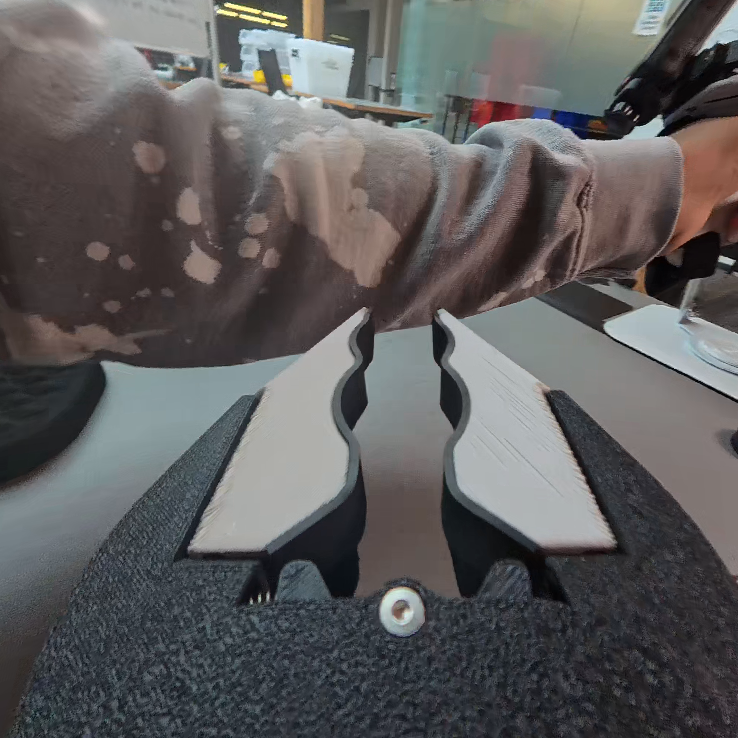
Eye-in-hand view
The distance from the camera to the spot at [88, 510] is 22.7 cm.
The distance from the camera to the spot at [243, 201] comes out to 16.7 cm.
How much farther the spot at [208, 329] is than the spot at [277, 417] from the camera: 9.9 cm.
